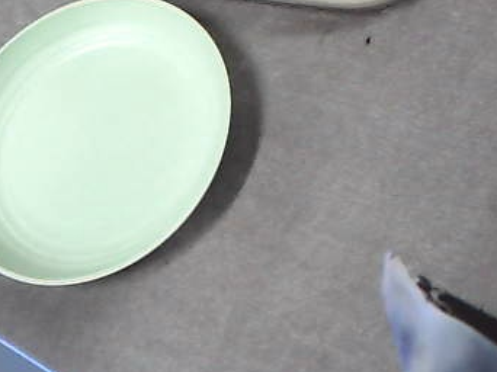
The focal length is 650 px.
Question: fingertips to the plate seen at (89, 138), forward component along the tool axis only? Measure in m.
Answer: Approximately 0.290 m.

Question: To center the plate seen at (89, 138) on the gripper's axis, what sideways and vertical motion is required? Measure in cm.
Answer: Left 4.9 cm; down 7.2 cm.

